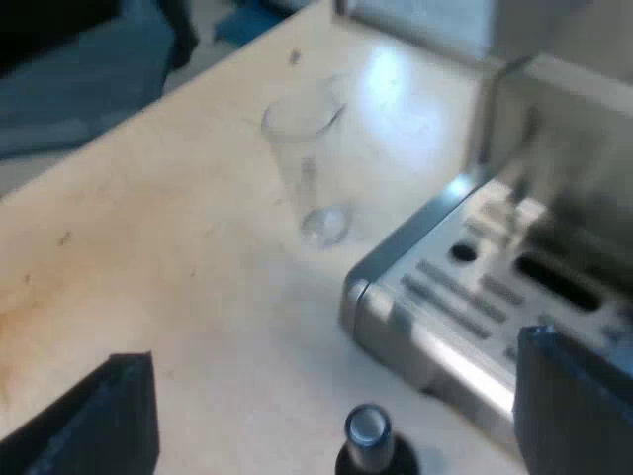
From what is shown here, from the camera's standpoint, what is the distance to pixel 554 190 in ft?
1.253

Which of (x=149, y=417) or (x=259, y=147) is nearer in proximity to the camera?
(x=149, y=417)

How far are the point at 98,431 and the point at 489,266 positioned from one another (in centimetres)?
32.8

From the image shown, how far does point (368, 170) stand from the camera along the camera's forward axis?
21.09 inches

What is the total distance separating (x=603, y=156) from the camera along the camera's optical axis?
34.1cm

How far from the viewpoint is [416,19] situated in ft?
0.726

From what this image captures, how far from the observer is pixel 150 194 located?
56.3 cm

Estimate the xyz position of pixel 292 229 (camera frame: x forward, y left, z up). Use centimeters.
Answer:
(50.7, 2.8, 1.7)

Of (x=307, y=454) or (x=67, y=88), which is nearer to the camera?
(x=307, y=454)

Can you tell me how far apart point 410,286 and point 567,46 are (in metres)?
0.217

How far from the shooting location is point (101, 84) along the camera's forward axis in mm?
1258

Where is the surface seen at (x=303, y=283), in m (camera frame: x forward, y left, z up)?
(0.469, 0.017, -0.027)

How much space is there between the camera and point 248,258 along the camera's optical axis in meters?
0.494

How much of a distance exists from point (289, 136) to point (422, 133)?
6.78 inches

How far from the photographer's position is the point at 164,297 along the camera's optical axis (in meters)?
0.482

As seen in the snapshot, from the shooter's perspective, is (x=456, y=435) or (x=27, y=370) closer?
(x=456, y=435)

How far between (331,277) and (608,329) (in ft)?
0.656

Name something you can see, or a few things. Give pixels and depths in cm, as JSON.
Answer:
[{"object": "slotted metal drip tray", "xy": [465, 287], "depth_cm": 37.5}]
